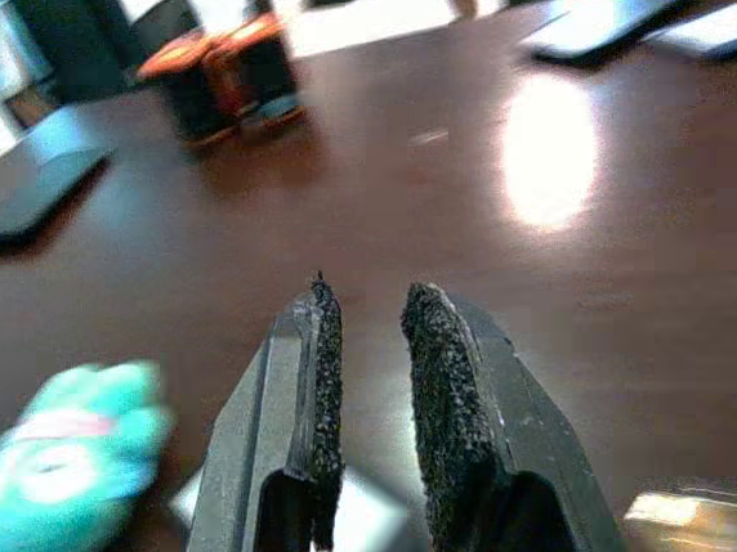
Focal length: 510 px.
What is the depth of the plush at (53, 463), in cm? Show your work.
True size ~ 5.8 cm
Endpoints: (12, 428), (125, 523)
Apparent size = sqrt((125 - 12)**2 + (523 - 428)**2) = 148 px
Distance from the camera = focal length * true size / apparent size = 510 * 5.8 / 148 = 20.0 cm
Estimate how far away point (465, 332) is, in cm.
8.6
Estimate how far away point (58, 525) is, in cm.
18.1
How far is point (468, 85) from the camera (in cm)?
42.3
